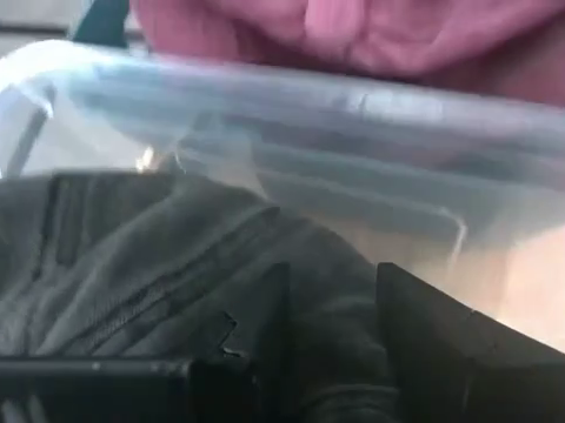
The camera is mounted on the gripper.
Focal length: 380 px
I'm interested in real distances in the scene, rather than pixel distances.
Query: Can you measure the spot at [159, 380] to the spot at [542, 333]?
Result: 227mm.
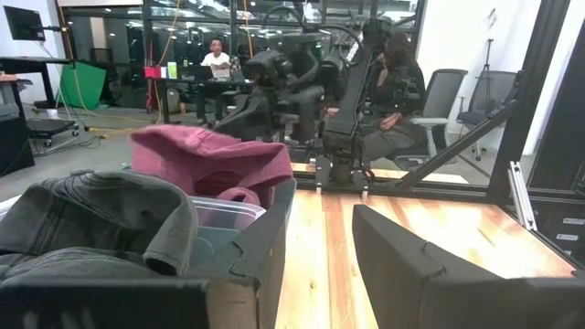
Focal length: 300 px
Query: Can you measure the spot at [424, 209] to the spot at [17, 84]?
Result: 4323mm.
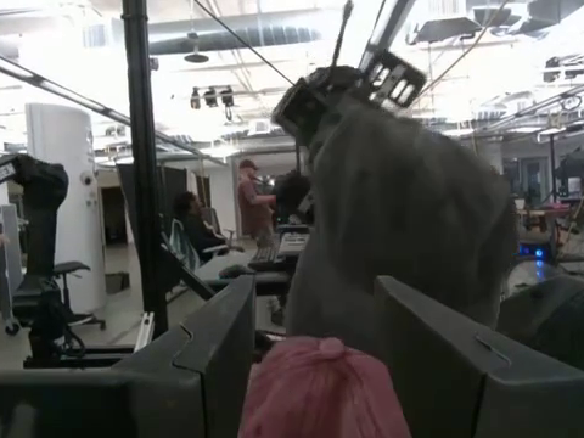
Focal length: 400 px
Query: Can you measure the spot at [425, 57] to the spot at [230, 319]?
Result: 4299mm.
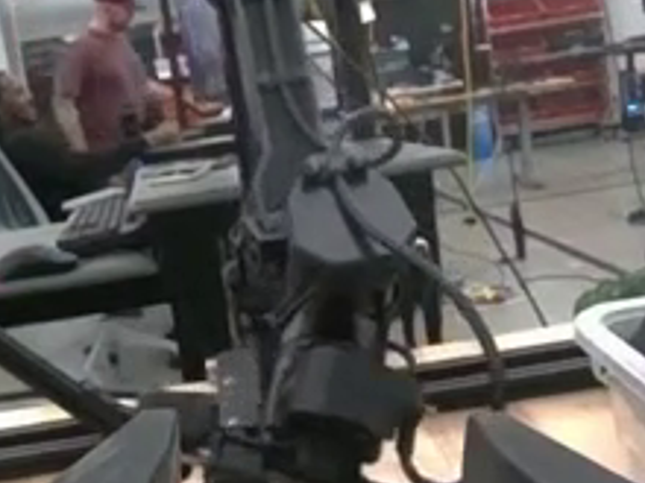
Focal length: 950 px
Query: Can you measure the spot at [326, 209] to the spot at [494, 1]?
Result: 4641mm.
